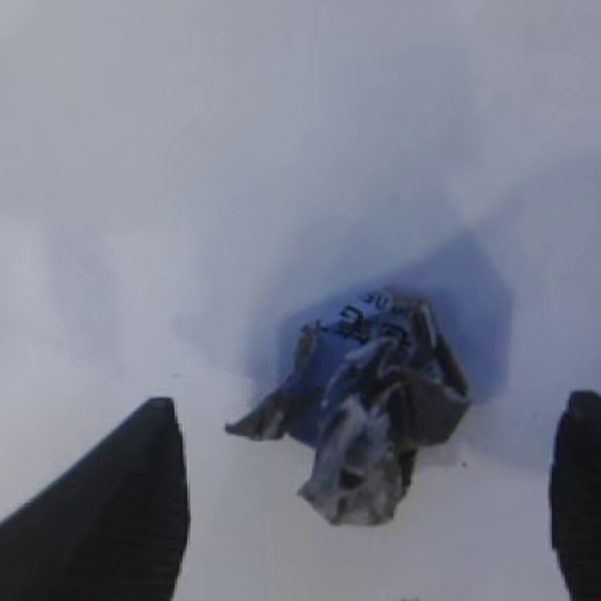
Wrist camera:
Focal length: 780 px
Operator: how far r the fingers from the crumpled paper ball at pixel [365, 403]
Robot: 0.8 centimeters
